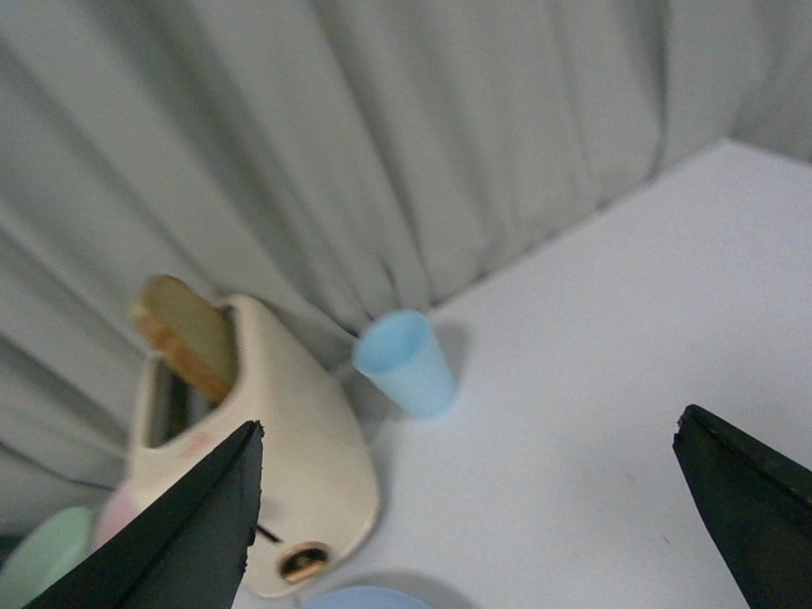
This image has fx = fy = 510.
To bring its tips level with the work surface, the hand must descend 28.5 centimetres.
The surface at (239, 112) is 29.4 centimetres above the work surface.
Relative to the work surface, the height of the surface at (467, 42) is 25.2 centimetres.
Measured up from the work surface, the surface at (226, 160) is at 26.9 centimetres.
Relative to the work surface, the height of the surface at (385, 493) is 0.0 centimetres.
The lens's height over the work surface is 36.2 centimetres.
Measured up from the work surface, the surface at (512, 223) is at 6.4 centimetres.
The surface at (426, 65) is 25.3 centimetres above the work surface.
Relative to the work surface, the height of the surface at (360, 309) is 6.9 centimetres.
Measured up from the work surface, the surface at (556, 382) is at 0.0 centimetres.
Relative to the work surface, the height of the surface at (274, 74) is 30.8 centimetres.
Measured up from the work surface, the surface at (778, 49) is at 8.7 centimetres.
